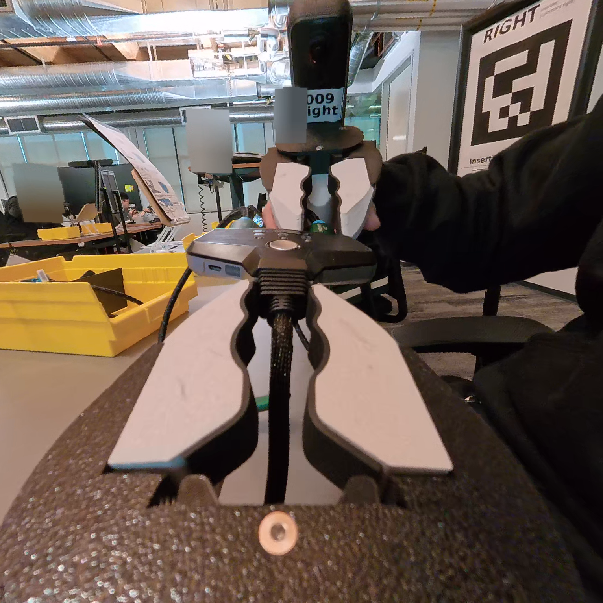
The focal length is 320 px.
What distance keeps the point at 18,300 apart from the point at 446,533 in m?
0.506

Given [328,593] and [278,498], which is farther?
[278,498]

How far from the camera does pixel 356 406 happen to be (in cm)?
7.4

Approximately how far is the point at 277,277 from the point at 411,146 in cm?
440.4

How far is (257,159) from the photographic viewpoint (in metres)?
2.842

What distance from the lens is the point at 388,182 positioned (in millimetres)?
359

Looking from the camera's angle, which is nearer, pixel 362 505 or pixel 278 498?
pixel 362 505

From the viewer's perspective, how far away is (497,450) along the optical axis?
0.067 metres

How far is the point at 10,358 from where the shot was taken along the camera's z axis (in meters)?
0.399

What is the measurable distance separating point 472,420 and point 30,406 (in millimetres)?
387

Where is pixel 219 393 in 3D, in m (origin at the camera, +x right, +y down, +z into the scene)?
(-0.020, 0.022, 0.075)

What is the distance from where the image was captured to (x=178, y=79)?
5.012 metres

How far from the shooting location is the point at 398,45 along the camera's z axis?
4031mm

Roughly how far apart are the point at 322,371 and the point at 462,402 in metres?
0.034

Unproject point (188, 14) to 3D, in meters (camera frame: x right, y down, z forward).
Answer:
(-1.082, -2.690, 3.043)

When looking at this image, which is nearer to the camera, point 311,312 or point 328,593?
point 328,593

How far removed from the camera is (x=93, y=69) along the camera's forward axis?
473.1 cm

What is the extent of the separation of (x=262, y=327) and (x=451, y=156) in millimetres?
605

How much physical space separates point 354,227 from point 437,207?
0.700ft

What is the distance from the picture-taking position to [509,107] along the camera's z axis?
0.627 metres

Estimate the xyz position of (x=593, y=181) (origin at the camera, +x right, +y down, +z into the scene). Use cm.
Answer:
(27.0, -11.1, 32.2)
